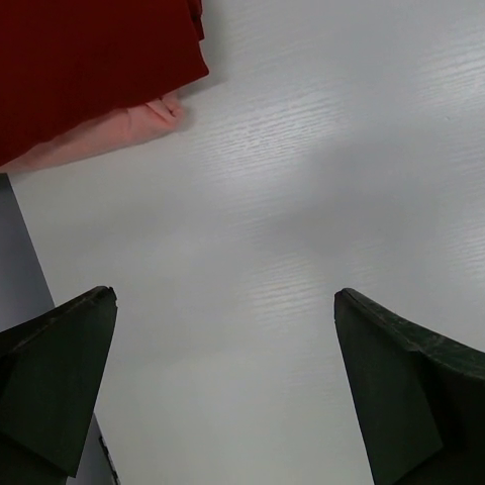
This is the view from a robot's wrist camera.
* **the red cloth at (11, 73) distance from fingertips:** 0.20 m
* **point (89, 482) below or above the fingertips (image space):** below
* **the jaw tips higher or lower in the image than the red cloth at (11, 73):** lower
